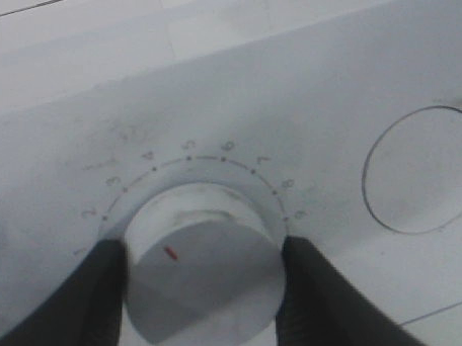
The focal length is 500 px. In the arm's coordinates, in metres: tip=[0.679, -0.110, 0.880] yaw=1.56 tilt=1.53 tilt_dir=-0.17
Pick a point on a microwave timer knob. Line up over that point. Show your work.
Microwave timer knob: pixel (197, 296)
Going straight down, the gripper lands at: (197, 281)
Error right in the picture ~ -0.001 m
Error up in the picture ~ 0.010 m, ignoring height (the point only appears below the landing spot because of the viewpoint)
Picture right, in the arm's axes = (cos(yaw), sin(yaw)) = (cos(1.56), sin(1.56)) = (0.011, 1.000)
Picture up, in the arm's axes = (-sin(yaw), cos(yaw)) = (-1.000, 0.011)
Move = error right * picture right + error up * picture up = -0.001 * (0.011, 1.000) + 0.010 * (-1.000, 0.011) = (-0.010, -0.001) m
Goal = tip + move = (0.679, -0.110) + (-0.010, -0.001) = (0.669, -0.111) m
Length of the move = sqrt((-0.010)**2 + (-0.001)**2) = 0.010 m
Lined up before moving (within 0.02 m)? 0.010 < 0.02, so yes
